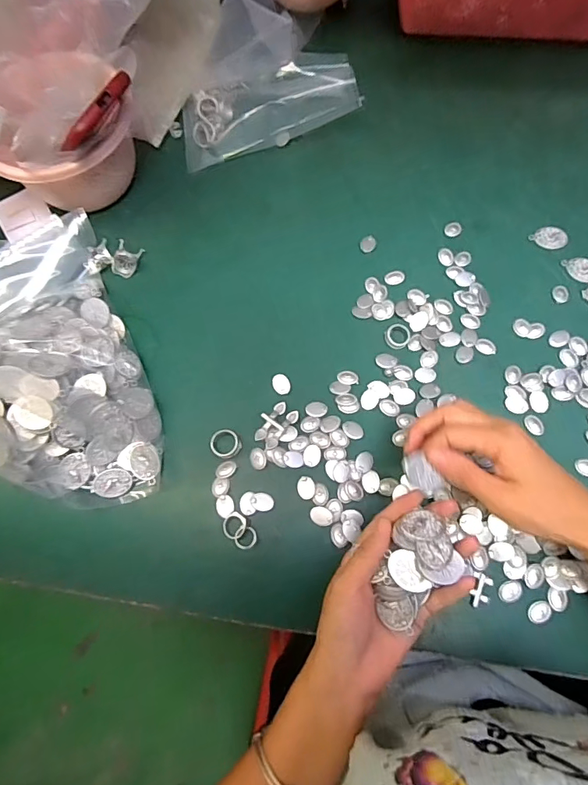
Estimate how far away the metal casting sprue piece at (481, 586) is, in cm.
35.8
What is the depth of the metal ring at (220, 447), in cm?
39.7
